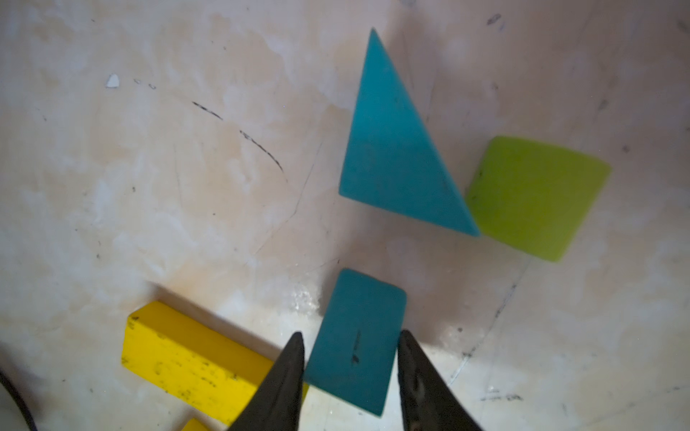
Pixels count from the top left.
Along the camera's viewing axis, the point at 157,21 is 4 inches out.
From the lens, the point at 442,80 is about 3 inches away.
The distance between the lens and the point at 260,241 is 4 inches.
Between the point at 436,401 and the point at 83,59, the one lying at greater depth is the point at 83,59.
